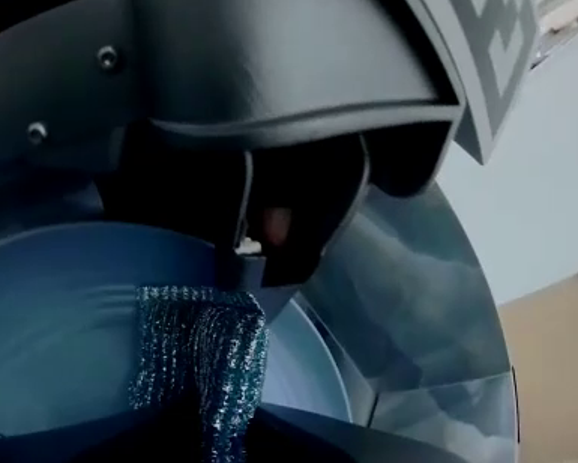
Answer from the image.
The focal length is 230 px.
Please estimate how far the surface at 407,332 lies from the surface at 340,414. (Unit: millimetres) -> 80 mm
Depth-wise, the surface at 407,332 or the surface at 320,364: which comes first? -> the surface at 320,364
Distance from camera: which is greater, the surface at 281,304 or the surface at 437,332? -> the surface at 437,332
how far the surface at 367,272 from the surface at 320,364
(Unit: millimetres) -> 68 mm
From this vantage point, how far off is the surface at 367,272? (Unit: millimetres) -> 156 mm
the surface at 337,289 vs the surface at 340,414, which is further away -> the surface at 337,289
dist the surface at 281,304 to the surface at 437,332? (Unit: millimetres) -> 128 mm
